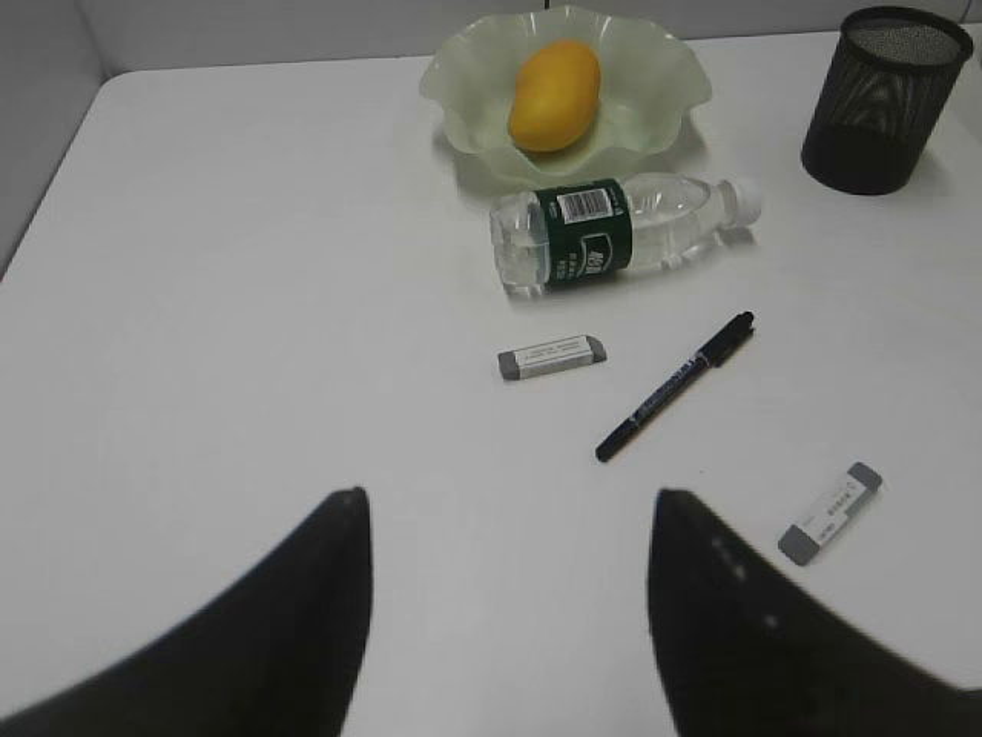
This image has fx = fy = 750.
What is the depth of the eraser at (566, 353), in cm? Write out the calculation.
True span ≈ 6.7 cm
Opposite edges: (499, 369), (604, 345)
Apparent span = √((604 − 499)² + (369 − 345)²) = 108 px
Distance from the camera = focal length × true span / apparent span = 750 × 6.7 / 108 = 46.5 cm
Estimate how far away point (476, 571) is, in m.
0.368
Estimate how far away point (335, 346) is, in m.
0.465
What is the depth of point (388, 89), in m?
0.653
